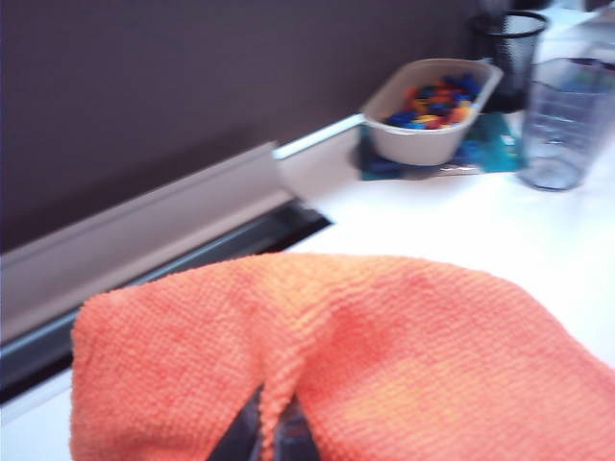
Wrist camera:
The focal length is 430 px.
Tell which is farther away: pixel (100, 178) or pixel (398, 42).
pixel (398, 42)
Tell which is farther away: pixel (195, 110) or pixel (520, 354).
pixel (195, 110)
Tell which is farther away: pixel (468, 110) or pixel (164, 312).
pixel (468, 110)
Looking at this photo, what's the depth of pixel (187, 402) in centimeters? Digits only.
9.9
